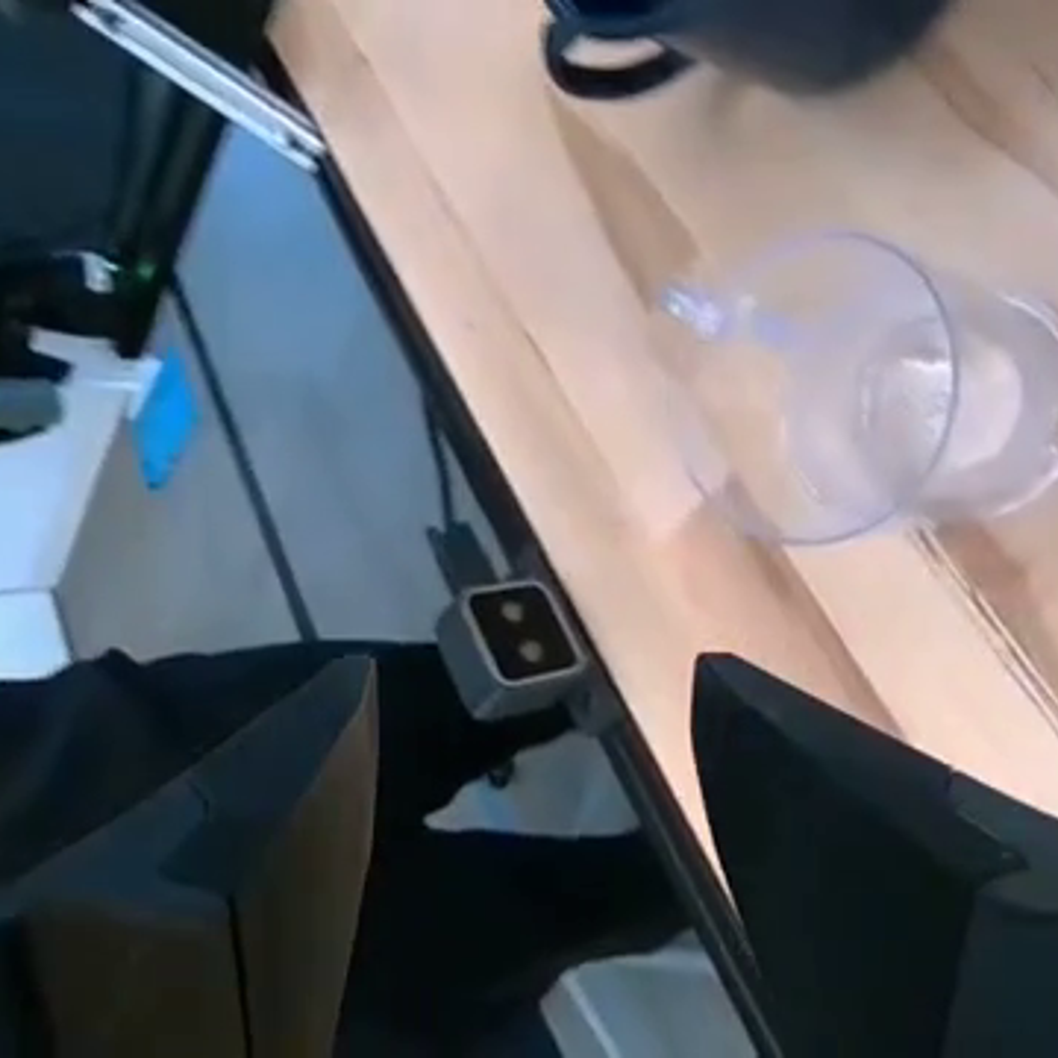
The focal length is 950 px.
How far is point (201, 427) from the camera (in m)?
2.677
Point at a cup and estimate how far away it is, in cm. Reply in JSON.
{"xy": [886, 383], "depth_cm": 28.9}
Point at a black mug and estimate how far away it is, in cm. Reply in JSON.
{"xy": [806, 45], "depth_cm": 26.6}
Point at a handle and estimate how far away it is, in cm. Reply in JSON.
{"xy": [592, 83], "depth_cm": 31.7}
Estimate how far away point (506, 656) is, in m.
0.358
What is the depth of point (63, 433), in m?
3.217
